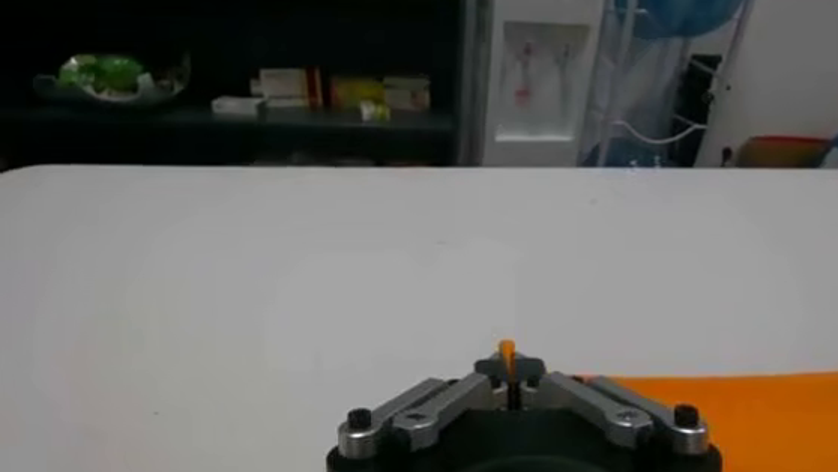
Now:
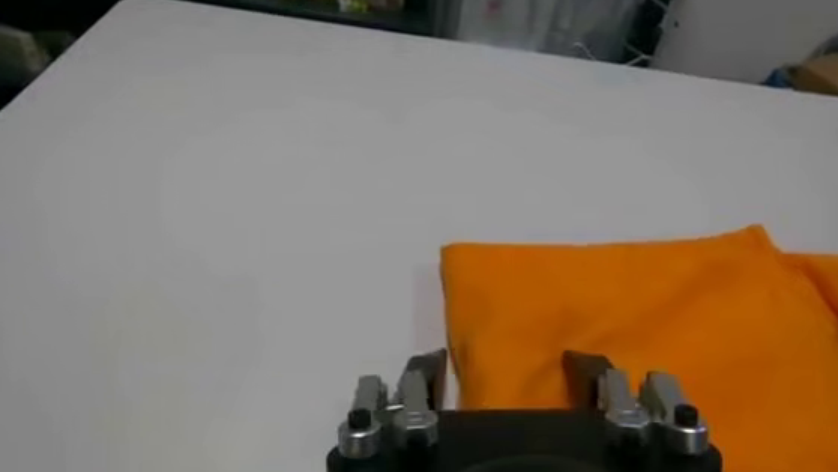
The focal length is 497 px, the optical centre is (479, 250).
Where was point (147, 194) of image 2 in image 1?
out of view
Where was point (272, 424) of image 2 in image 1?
out of view
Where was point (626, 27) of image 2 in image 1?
[671, 98]
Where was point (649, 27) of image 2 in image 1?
[697, 94]
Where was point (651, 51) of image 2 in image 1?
[703, 119]
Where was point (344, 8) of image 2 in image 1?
[367, 116]
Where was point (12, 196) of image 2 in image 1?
out of view
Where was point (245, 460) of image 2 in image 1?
out of view
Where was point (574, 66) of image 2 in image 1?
[609, 182]
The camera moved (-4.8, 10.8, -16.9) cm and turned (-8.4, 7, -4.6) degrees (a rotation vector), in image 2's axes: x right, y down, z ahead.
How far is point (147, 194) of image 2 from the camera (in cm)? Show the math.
Same point in image 1: out of view, so can't triangulate
Depth: about 29.3 cm
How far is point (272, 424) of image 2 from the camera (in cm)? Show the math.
Same point in image 1: out of view, so can't triangulate
Depth: about 20.7 cm
